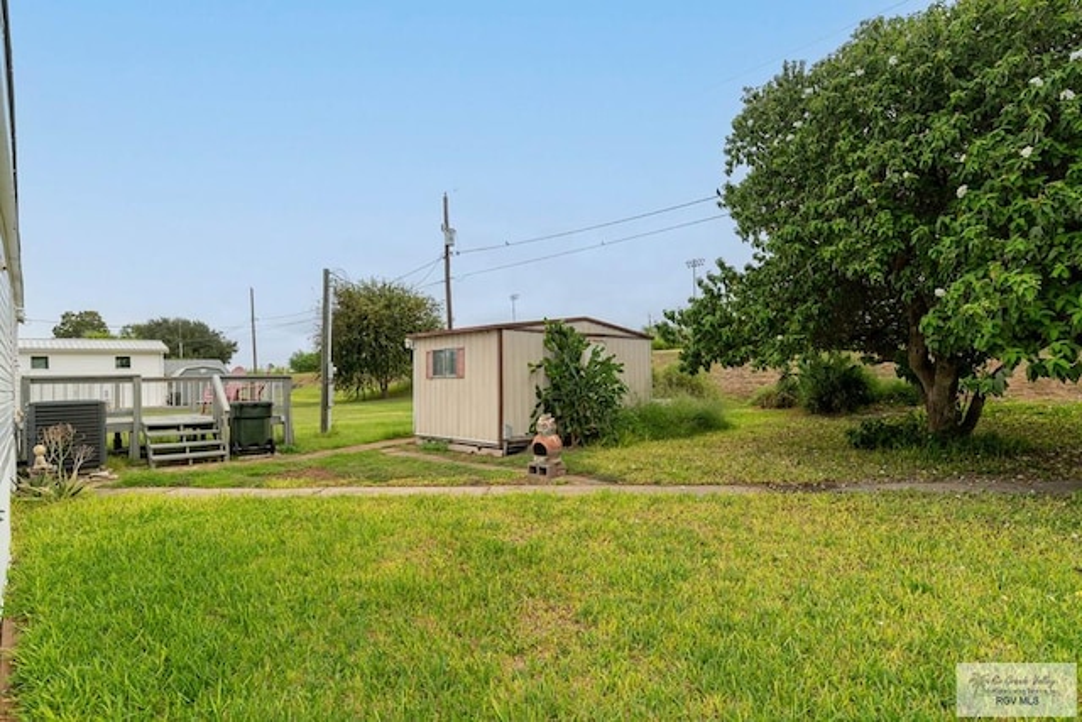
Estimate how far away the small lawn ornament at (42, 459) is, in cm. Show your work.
Edges: (41, 443), (41, 475)
Real size ≈ 35.7 cm
Size in the image = 475 − 443 = 32 px
Focal length ≈ 590 px
Depth = focal length × real size ÷ size in the image = 590 × 35.7 ÷ 32 = 658.2 cm
